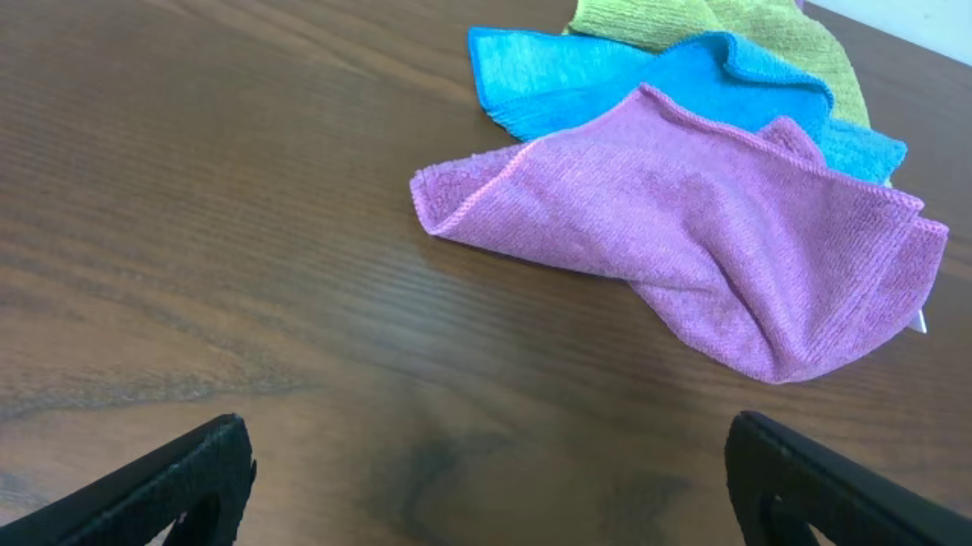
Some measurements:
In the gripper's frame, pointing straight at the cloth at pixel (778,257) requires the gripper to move down.
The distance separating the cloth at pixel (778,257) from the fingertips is 0.20 m.
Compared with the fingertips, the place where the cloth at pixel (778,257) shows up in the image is higher.
